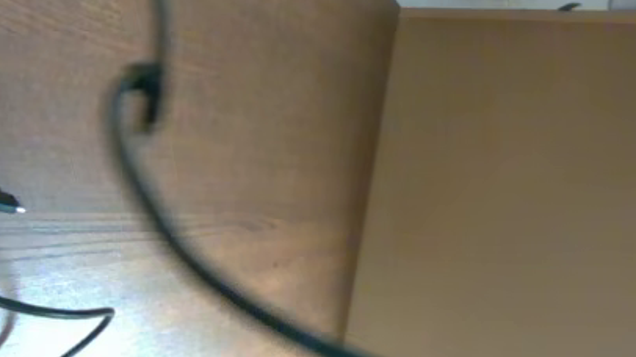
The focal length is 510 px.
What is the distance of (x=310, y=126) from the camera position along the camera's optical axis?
30.21 inches

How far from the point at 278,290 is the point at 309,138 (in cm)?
23.3

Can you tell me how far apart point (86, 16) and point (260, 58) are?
0.813ft

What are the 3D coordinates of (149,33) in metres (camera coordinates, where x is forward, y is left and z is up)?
(0.467, 0.151, 0.129)

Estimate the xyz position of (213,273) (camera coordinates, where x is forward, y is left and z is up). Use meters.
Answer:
(0.608, 0.125, -0.115)

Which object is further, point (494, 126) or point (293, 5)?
point (494, 126)

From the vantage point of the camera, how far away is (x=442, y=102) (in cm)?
99.1

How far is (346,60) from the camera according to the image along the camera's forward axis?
0.84 metres

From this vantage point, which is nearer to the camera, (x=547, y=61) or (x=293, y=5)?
(x=293, y=5)

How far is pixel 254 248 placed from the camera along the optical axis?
0.68 metres

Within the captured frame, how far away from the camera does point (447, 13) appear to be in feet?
3.27

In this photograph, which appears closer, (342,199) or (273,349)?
(273,349)

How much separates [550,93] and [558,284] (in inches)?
13.27

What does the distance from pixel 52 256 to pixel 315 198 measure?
18.38 inches

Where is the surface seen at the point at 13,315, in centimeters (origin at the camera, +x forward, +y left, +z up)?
(38.5, 23.5, -10.6)

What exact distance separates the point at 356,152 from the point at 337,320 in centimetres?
33.6

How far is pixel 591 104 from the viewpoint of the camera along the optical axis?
87.1 centimetres

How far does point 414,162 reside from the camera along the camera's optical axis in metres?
1.01

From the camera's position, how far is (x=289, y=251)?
769 mm

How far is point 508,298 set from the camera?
3.003ft

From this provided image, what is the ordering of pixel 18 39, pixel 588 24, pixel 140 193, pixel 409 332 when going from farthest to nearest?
pixel 409 332
pixel 588 24
pixel 140 193
pixel 18 39

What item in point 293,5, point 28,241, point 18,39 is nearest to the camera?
point 18,39

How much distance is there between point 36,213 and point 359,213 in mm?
688
